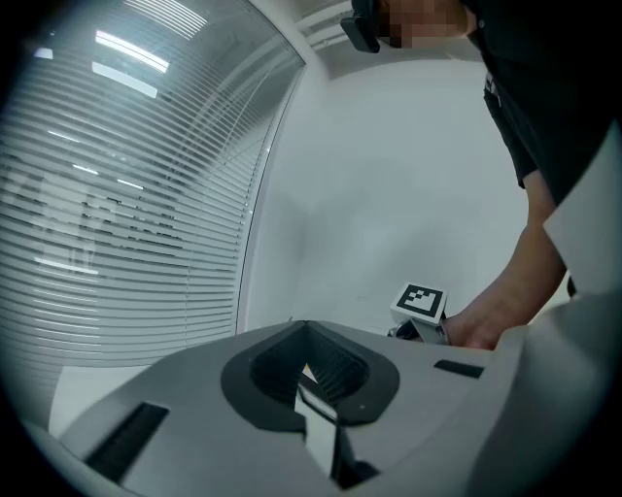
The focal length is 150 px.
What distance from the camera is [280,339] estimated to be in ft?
0.25

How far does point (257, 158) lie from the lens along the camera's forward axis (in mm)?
477

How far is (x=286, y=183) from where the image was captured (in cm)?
60.9

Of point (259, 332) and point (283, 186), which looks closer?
point (259, 332)

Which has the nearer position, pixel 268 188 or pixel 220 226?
pixel 220 226

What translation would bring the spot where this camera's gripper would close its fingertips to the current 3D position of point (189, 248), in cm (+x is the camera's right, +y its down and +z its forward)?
(-32.5, -5.6, 20.9)

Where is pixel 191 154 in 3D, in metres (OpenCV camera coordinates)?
(-0.321, -0.256, 0.291)

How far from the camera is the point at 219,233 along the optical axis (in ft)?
1.28

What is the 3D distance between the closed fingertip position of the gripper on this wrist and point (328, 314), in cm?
58.7

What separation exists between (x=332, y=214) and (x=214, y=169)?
1.675ft

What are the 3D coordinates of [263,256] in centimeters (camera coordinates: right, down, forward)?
(-17.5, 3.0, 53.6)

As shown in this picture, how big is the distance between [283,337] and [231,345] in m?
0.03

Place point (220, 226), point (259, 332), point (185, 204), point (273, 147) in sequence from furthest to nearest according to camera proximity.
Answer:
1. point (273, 147)
2. point (220, 226)
3. point (185, 204)
4. point (259, 332)

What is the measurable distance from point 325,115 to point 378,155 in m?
0.55

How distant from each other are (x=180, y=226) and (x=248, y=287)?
0.29 metres

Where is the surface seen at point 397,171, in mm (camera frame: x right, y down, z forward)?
(367, -330, 526)

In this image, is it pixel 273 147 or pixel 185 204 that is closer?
pixel 185 204

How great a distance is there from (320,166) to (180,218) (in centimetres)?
70.1

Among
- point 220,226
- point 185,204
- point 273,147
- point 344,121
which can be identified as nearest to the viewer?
point 185,204

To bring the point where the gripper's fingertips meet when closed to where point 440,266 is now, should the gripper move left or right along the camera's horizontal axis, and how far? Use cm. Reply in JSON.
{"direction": "right", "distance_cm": 45.0}

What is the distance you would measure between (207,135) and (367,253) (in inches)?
27.15

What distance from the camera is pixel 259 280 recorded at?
0.52 metres

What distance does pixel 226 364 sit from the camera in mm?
48

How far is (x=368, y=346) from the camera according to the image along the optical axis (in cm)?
6.4

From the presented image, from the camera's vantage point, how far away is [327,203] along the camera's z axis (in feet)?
2.30

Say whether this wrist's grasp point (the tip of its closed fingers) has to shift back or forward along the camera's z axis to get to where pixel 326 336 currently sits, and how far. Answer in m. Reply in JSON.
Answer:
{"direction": "back", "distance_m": 0.030}

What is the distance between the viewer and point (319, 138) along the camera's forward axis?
0.76 metres
